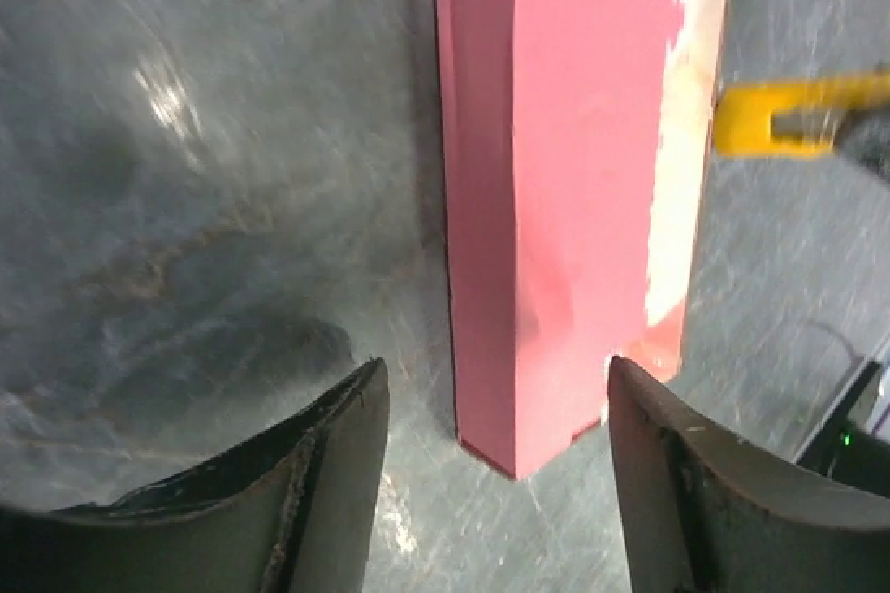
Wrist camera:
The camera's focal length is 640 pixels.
**Question:** Test item: indicate whether the plain pink cardboard express box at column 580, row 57 is located left or right of the gripper. Answer in a sentence.
**Answer:** In the photo, the plain pink cardboard express box is found to the right of the gripper.

**Question:** what's the forward distance to the plain pink cardboard express box from the fingertips along the gripper's pointing direction
Roughly is fine. Answer in a sentence.
**Answer:** Along the tool axis, the plain pink cardboard express box sits beyond the tool tip by 44mm.

